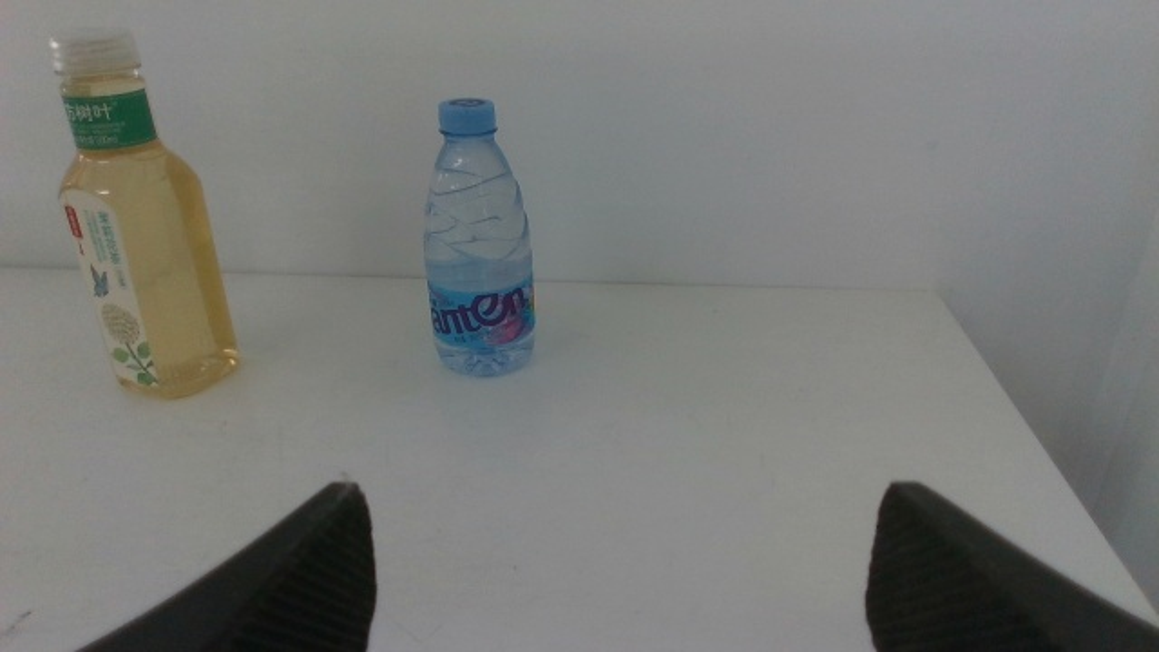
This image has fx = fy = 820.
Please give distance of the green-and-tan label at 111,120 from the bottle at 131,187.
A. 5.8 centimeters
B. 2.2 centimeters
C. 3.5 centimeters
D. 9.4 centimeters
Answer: C
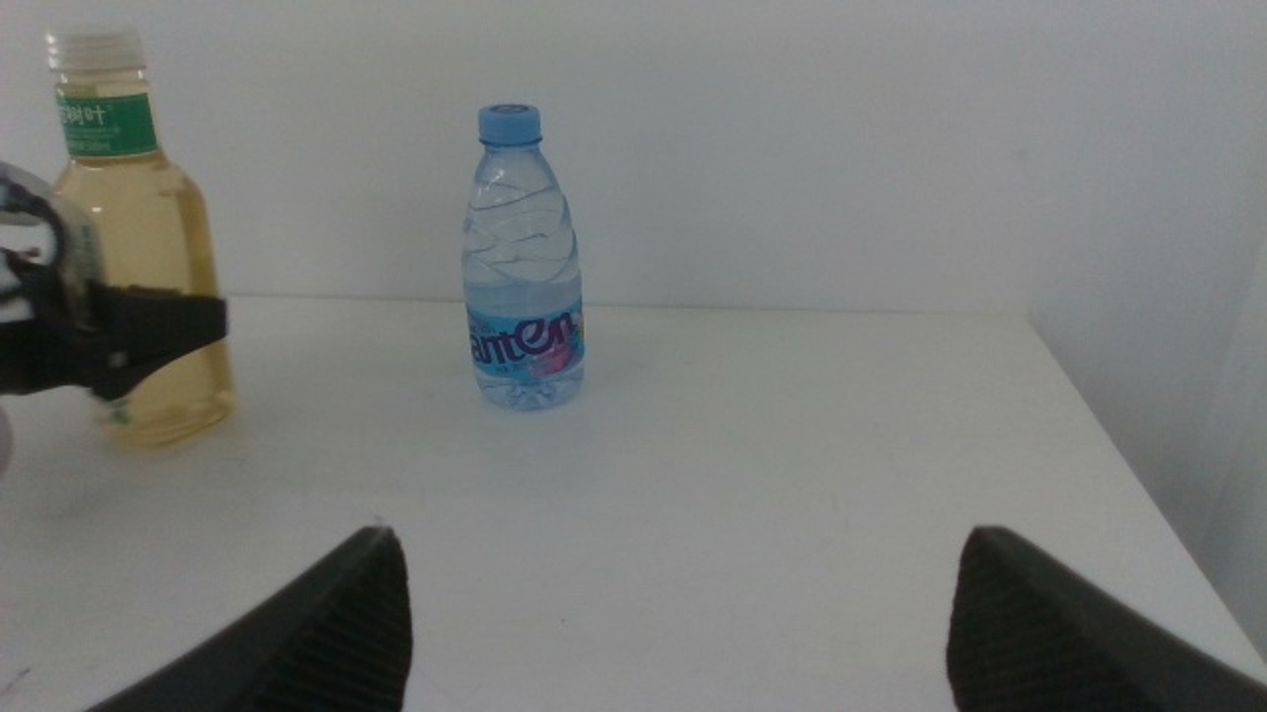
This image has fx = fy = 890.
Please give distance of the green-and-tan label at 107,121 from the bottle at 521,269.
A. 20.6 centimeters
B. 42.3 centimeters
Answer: A
